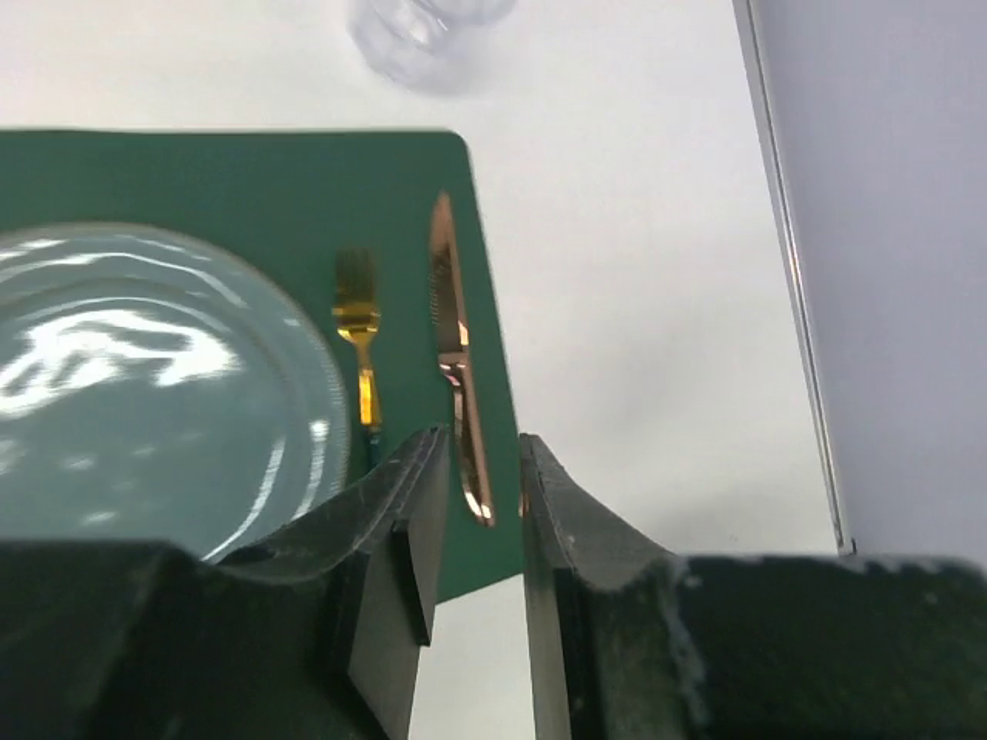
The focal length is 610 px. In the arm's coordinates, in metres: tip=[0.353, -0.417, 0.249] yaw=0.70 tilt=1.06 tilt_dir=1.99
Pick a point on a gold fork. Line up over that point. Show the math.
Gold fork: at (355, 309)
Spot straight below the gripper: (331, 437)
Error right in the image ≈ 0.013 m
Error up in the image ≈ 0.076 m
Image right, in the arm's axes = (cos(yaw), sin(yaw)) = (cos(0.70), sin(0.70)) = (0.765, 0.644)
Image up, in the arm's axes = (-sin(yaw), cos(yaw)) = (-0.644, 0.765)
Move = error right × image right + error up × image up = 0.013 × (0.765, 0.644) + 0.076 × (-0.644, 0.765) = (-0.039, 0.067) m
Goal = tip + move = (0.353, -0.417) + (-0.039, 0.067) = (0.314, -0.350) m
Length of the move = √((-0.039)² + 0.067²) = 0.078 m
Lined up to begin with (within 0.02 m)? 0.078 ≥ 0.02, so no
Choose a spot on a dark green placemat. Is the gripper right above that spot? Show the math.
Dark green placemat: at (282, 199)
Spot straight below the gripper: (331, 437)
Error right in the image ≈ -0.031 m
Error up in the image ≈ 0.136 m
Image right, in the arm's axes = (cos(yaw), sin(yaw)) = (cos(0.70), sin(0.70)) = (0.765, 0.644)
Image up, in the arm's axes = (-sin(yaw), cos(yaw)) = (-0.644, 0.765)
Move = error right × image right + error up × image up = -0.031 × (0.765, 0.644) + 0.136 × (-0.644, 0.765) = (-0.111, 0.084) m
Goal = tip + move = (0.353, -0.417) + (-0.111, 0.084) = (0.242, -0.333) m
Length of the move = √((-0.111)² + 0.084²) = 0.139 m
Lined up (within 0.02 m)? 0.139 ≥ 0.02, so no
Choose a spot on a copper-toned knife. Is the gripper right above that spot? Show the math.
Copper-toned knife: at (443, 255)
Spot straight below the gripper: (331, 437)
Error right in the image ≈ 0.068 m
Error up in the image ≈ 0.117 m
Image right, in the arm's axes = (cos(yaw), sin(yaw)) = (cos(0.70), sin(0.70)) = (0.765, 0.644)
Image up, in the arm's axes = (-sin(yaw), cos(yaw)) = (-0.644, 0.765)
Move = error right × image right + error up × image up = 0.068 × (0.765, 0.644) + 0.117 × (-0.644, 0.765) = (-0.023, 0.133) m
Goal = tip + move = (0.353, -0.417) + (-0.023, 0.133) = (0.330, -0.284) m
Length of the move = √((-0.023)² + 0.133²) = 0.135 m
Lined up (within 0.02 m)? 0.135 ≥ 0.02, so no
